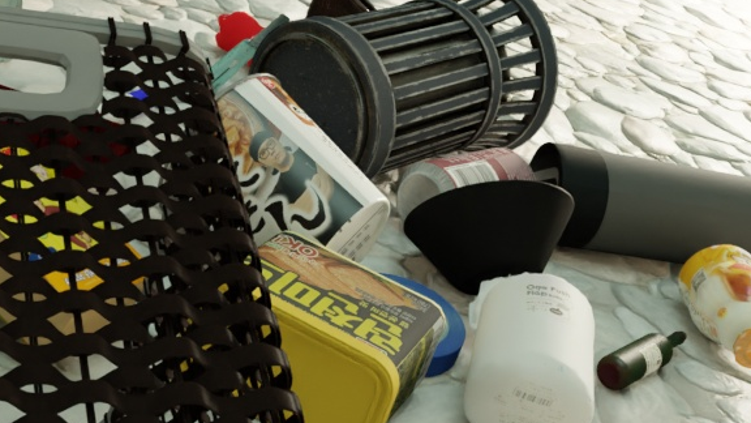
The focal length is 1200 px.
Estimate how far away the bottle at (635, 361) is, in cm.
84.4
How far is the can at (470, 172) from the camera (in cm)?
95.1
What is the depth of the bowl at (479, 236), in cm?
86.3
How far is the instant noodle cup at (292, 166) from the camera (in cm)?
82.3
